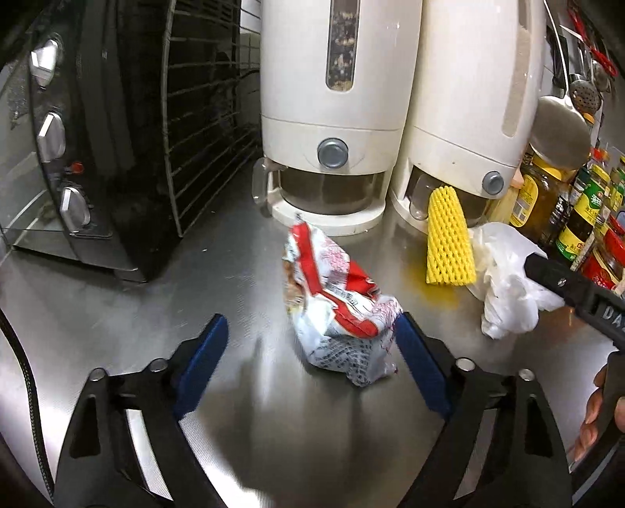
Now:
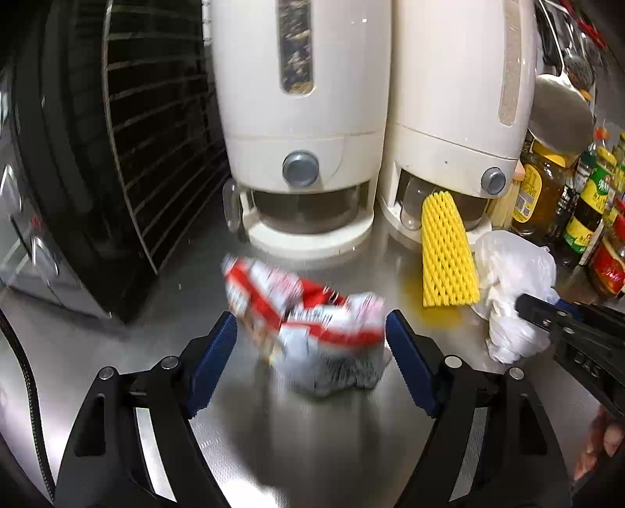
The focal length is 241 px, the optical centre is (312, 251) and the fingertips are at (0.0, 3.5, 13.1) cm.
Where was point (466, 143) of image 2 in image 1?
[472, 148]
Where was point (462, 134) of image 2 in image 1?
[469, 140]
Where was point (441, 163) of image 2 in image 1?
[449, 163]
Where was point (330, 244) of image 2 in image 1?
[346, 224]
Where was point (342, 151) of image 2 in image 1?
[368, 143]
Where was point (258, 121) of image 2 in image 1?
[301, 108]
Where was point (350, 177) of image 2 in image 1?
[372, 165]
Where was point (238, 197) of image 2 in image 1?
[267, 176]
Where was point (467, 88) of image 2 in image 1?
[477, 102]
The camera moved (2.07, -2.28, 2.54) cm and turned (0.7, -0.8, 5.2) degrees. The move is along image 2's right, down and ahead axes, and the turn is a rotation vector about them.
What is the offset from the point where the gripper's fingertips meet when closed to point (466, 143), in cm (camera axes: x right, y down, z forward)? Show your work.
Same point in image 1: (472, 148)
Lens distortion: too large to triangulate
Estimated depth: about 15.9 cm
Right of the camera: about 13.1 cm
Down from the camera: about -9.2 cm
Offset = (right, down, depth) - fingertips = (13.1, -9.2, 15.9) - (0.0, 3.5, 13.1) = (13.1, -12.7, 2.8) cm
If I closed now, would that point be between the fingertips? no
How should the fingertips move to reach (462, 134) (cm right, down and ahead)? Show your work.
Same point in image 1: (469, 140)
Lens distortion: too large to triangulate
Estimated depth: about 15.6 cm
Right of the camera: about 12.6 cm
Down from the camera: about -9.9 cm
Offset = (right, down, depth) - fingertips = (12.6, -9.9, 15.6) - (0.0, 3.5, 13.1) = (12.6, -13.4, 2.5) cm
If I closed now, would that point be between the fingertips? no
